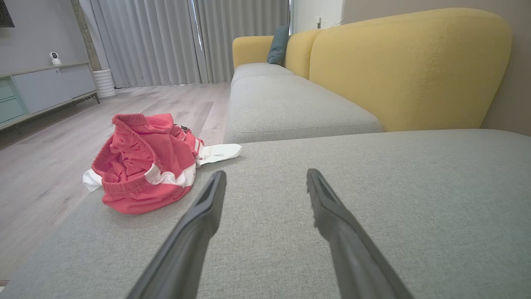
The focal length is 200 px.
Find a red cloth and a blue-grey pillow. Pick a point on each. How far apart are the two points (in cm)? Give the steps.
Red cloth: at (144, 162), depth ≈ 29.9 cm
Blue-grey pillow: at (279, 45), depth ≈ 226.4 cm
Difference across the image ≈ 132.5 cm
Depth difference = 226.4 - 29.9 = 196.5 cm
Straight-line distance = √(difference across the image² + depth difference²) = √(132.5² + 196.5²) = 237.0 cm
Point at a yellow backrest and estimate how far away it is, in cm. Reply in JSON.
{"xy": [415, 64], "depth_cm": 60.4}
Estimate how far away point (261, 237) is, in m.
0.241
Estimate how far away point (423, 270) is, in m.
0.199
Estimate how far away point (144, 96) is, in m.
2.833
